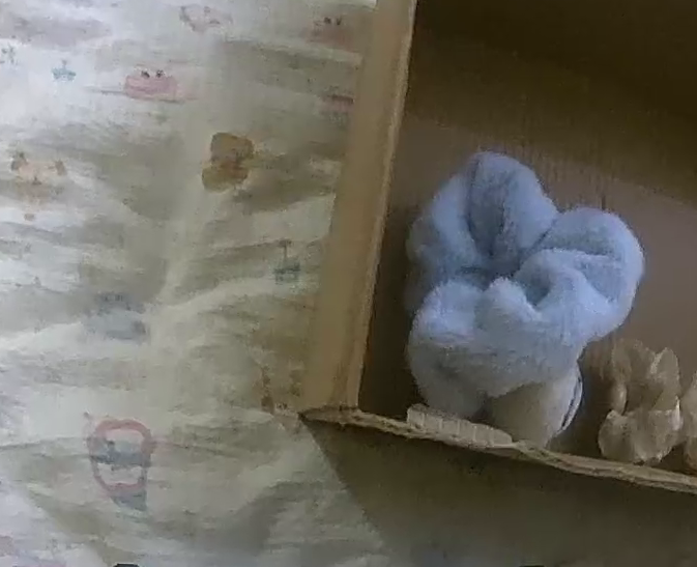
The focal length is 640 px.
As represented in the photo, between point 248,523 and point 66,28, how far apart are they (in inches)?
9.53

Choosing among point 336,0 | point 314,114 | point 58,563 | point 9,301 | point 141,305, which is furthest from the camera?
point 336,0

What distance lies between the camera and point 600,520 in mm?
207

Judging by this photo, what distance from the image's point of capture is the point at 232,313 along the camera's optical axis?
8.98 inches

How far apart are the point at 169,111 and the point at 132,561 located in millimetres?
186

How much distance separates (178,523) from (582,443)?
0.488 feet

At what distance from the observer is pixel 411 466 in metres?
0.201

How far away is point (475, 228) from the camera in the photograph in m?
0.204

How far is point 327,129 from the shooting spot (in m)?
0.284

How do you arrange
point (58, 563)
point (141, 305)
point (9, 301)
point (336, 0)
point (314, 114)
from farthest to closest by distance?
1. point (336, 0)
2. point (314, 114)
3. point (141, 305)
4. point (9, 301)
5. point (58, 563)

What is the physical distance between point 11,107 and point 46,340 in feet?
0.365

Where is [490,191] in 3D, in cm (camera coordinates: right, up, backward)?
(4.6, 3.1, -20.3)

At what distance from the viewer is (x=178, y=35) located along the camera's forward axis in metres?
0.291

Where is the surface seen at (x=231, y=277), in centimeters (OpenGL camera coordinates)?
(-4.4, 0.3, -23.7)

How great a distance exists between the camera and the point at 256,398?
0.679ft

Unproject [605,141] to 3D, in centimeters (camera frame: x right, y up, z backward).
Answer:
(11.4, 6.8, -26.8)

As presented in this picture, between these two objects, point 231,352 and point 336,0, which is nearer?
point 231,352

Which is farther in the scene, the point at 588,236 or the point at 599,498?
the point at 599,498

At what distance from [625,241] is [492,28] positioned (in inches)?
4.99

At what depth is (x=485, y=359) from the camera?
0.539ft

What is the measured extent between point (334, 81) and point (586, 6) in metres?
0.127

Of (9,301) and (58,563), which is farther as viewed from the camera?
(9,301)

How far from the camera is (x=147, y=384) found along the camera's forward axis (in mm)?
198
